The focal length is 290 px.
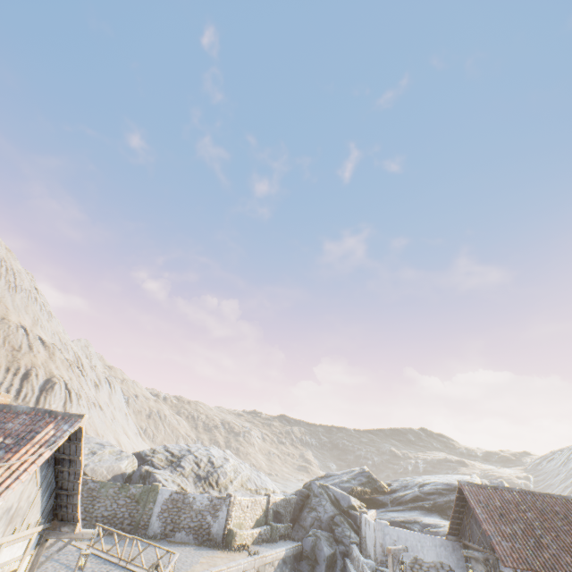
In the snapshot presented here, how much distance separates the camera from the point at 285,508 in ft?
96.7

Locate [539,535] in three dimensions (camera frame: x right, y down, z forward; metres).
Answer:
(12.50, 12.32, 14.11)

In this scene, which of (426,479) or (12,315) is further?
(12,315)

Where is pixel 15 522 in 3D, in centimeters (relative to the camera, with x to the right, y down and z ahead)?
(-716, 626, 757)

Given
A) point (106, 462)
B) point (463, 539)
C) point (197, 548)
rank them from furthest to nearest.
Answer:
point (106, 462) → point (197, 548) → point (463, 539)

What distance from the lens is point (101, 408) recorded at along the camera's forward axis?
2365 inches

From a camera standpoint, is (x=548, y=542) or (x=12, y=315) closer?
(x=548, y=542)

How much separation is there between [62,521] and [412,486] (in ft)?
119

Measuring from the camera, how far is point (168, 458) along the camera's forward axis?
3116 cm

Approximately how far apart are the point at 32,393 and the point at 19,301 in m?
34.5

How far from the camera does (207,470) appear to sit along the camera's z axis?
30875 mm

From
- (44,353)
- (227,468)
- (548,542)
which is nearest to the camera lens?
(548,542)

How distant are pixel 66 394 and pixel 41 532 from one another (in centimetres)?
5059

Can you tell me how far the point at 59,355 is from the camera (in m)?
58.8

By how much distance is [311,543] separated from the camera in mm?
24078

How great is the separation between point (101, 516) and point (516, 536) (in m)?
26.4

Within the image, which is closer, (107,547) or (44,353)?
(107,547)

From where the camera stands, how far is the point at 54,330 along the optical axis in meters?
73.2

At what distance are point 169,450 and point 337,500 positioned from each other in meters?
19.4

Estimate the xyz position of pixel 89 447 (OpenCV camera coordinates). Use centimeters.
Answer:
(-1878, 1544, 2738)

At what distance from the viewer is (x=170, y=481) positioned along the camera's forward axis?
2552 cm

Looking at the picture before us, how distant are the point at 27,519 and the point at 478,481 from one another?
40.4 meters

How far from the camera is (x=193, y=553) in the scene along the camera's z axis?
18.9 meters
